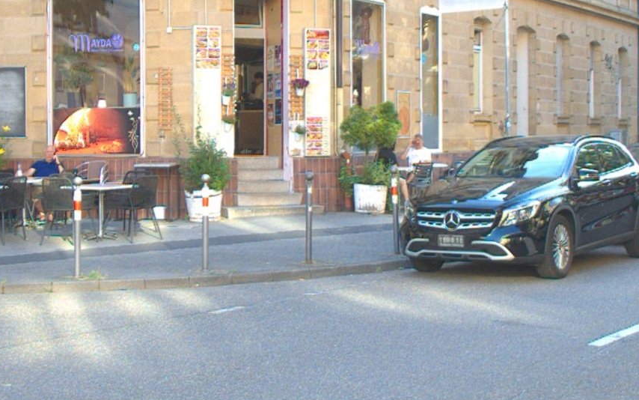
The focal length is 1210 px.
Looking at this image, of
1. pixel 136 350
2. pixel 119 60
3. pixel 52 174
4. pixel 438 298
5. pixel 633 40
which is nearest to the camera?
pixel 136 350

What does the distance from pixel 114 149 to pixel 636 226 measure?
29.5ft

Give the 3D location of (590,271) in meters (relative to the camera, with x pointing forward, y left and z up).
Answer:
(14.12, -3.08, -0.77)

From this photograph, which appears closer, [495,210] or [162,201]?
[495,210]

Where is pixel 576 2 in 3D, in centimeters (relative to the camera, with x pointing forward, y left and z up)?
(3274, -685, 503)

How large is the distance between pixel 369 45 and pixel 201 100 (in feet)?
14.3

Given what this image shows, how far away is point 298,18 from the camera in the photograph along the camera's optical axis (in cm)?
2085

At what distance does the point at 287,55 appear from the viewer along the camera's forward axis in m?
20.8

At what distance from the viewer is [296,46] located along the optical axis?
2083cm

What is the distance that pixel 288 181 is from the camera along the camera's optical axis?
20.8 meters

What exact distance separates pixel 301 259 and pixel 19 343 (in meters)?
5.79

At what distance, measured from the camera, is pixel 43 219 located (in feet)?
63.4

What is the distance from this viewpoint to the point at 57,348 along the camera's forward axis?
910cm

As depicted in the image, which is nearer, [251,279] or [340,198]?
[251,279]

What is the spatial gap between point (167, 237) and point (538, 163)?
5.23m

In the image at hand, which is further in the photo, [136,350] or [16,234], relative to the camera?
[16,234]

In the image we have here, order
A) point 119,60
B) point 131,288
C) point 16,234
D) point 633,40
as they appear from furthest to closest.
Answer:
1. point 633,40
2. point 119,60
3. point 16,234
4. point 131,288

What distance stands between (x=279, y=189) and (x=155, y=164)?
2.40 meters

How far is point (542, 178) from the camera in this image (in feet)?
45.5

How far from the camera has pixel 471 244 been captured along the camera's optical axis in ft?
43.5

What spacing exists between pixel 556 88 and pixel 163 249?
1830 cm

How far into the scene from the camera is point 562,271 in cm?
1344

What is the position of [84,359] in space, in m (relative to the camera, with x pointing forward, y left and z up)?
(8.63, 1.69, -1.09)
